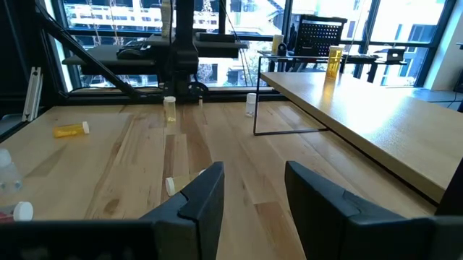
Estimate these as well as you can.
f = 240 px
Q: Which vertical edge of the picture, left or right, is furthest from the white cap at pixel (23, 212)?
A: Right.
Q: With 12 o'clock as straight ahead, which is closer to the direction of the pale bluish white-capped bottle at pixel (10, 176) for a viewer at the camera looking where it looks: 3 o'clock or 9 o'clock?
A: 9 o'clock.
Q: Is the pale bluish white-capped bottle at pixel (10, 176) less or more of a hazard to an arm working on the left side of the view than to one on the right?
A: More.
